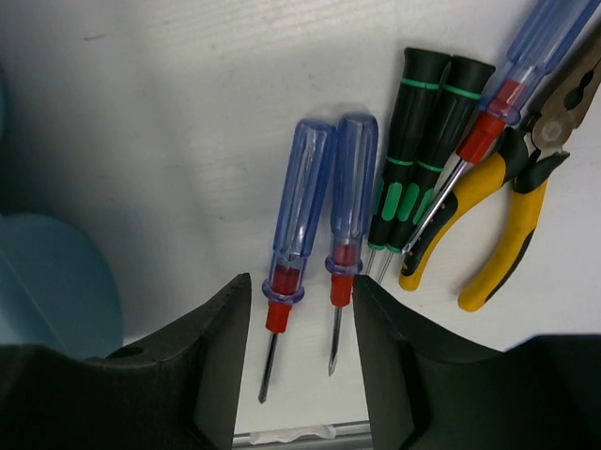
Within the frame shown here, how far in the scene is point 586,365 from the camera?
0.033 meters

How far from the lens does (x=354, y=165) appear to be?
0.170m

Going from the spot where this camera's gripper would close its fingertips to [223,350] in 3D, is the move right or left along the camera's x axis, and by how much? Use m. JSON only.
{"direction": "left", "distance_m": 0.020}

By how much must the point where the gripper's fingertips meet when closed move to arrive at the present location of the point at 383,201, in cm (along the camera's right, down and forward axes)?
(4.0, -3.6, 3.1)

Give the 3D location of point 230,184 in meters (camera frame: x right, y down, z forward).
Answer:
(-0.038, -0.022, 0.188)

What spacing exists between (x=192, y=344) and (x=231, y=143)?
11.9cm

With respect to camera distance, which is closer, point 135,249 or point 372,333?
point 372,333

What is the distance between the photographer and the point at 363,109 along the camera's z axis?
6.75 inches

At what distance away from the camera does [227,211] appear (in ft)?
0.638

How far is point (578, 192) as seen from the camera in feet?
0.622

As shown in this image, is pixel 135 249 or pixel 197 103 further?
pixel 135 249

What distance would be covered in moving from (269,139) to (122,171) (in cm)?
7.6

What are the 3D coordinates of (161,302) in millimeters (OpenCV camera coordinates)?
(-86, 45, 221)

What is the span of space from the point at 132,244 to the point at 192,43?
11.0 centimetres

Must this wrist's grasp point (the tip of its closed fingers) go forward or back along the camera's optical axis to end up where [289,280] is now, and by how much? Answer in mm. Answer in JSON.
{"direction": "forward", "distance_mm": 48}

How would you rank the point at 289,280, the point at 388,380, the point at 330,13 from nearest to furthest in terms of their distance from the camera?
the point at 388,380 → the point at 330,13 → the point at 289,280

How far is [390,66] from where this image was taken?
0.535 feet

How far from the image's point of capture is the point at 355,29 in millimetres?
157

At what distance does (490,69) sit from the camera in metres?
0.152

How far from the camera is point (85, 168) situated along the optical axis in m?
0.184

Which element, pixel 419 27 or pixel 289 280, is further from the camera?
pixel 289 280

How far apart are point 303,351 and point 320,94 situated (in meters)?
0.158

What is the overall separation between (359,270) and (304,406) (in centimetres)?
12.8

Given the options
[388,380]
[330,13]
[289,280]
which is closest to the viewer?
[388,380]

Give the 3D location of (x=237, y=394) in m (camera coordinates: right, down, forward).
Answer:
(-0.022, 0.054, 0.119)

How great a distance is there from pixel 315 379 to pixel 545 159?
0.618 feet

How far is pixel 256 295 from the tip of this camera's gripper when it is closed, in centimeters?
7.8
